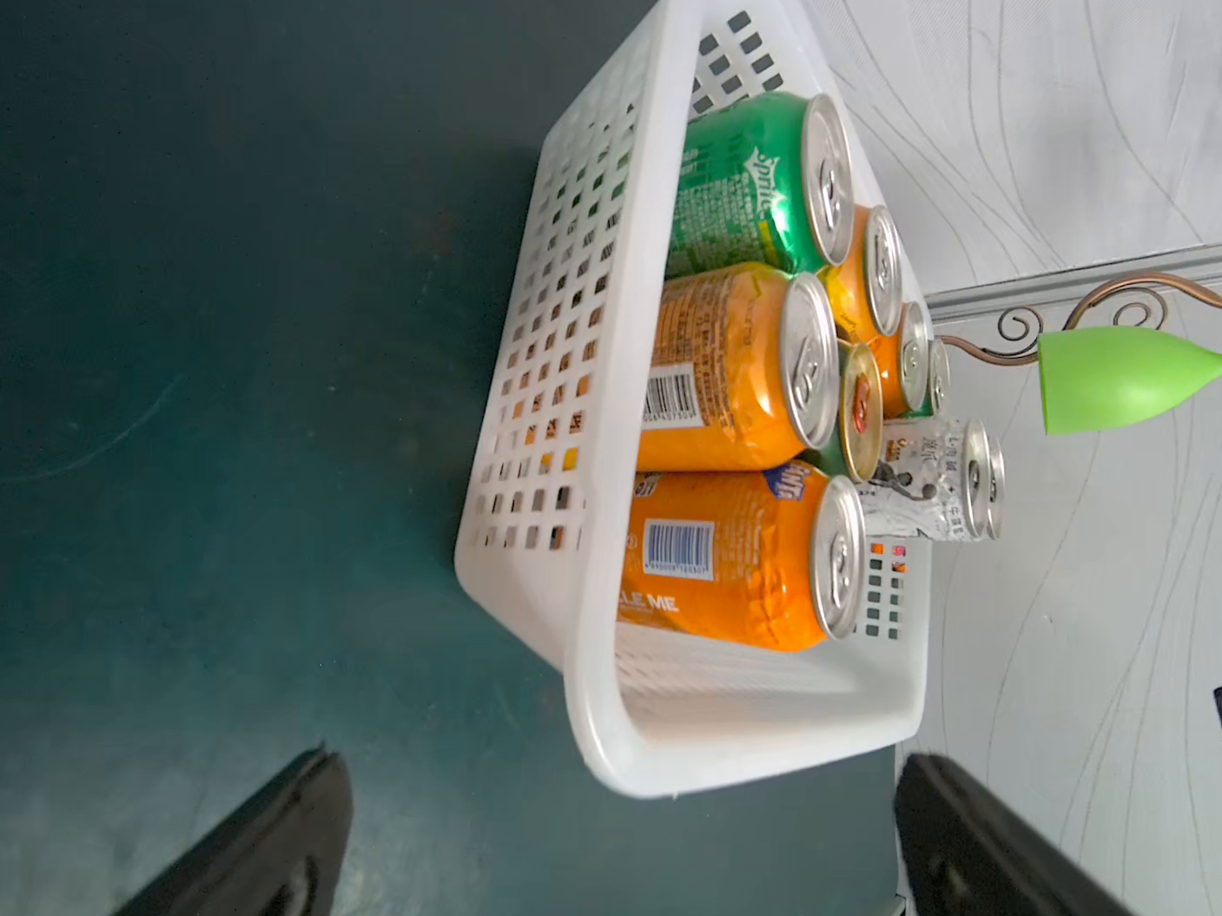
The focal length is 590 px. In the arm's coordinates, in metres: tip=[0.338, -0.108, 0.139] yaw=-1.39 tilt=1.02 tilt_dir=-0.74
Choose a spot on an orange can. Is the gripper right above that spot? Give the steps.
Orange can: at (740, 389)
Going straight down, the gripper lands at: (283, 663)
Offset right in the picture ≈ 0.079 m
Offset up in the picture ≈ 0.075 m
Picture right, in the arm's axes = (cos(yaw), sin(yaw)) = (cos(-1.39), sin(-1.39)) = (0.180, -0.984)
Picture up, in the arm's axes = (-sin(yaw), cos(yaw)) = (0.984, 0.180)
Move = offset right · picture right + offset up · picture up = 0.079 · (0.180, -0.984) + 0.075 · (0.984, 0.180) = (0.088, -0.064) m
New position = tip + move = (0.338, -0.108) + (0.088, -0.064) = (0.426, -0.172) m
Length of the move = √(0.088² + (-0.064)²) = 0.109 m
Lined up (within 0.02 m)? 0.109 ≥ 0.02, so no
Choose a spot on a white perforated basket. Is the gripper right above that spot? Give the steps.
White perforated basket: at (653, 736)
Going straight down, the gripper lands at: (283, 663)
Offset right in the picture ≈ 0.044 m
Offset up in the picture ≈ -0.010 m
Picture right, in the arm's axes = (cos(yaw), sin(yaw)) = (cos(-1.39), sin(-1.39)) = (0.180, -0.984)
Picture up, in the arm's axes = (-sin(yaw), cos(yaw)) = (0.984, 0.180)
Move = offset right · picture right + offset up · picture up = 0.044 · (0.180, -0.984) + (-0.010) · (0.984, 0.180) = (-0.002, -0.045) m
New position = tip + move = (0.338, -0.108) + (-0.002, -0.045) = (0.336, -0.153) m
Length of the move = √((-0.002)² + (-0.045)²) = 0.045 m
Lined up (within 0.02 m)? 0.045 ≥ 0.02, so no
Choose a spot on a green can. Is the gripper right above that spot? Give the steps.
Green can: at (763, 204)
Going straight down, the gripper lands at: (283, 663)
Offset right in the picture ≈ 0.097 m
Offset up in the picture ≈ 0.136 m
Picture right, in the arm's axes = (cos(yaw), sin(yaw)) = (cos(-1.39), sin(-1.39)) = (0.180, -0.984)
Picture up, in the arm's axes = (-sin(yaw), cos(yaw)) = (0.984, 0.180)
Move = offset right · picture right + offset up · picture up = 0.097 · (0.180, -0.984) + 0.136 · (0.984, 0.180) = (0.151, -0.071) m
New position = tip + move = (0.338, -0.108) + (0.151, -0.071) = (0.489, -0.179) m
Length of the move = √(0.151² + (-0.071)²) = 0.167 m
Lined up (within 0.02 m)? 0.167 ≥ 0.02, so no
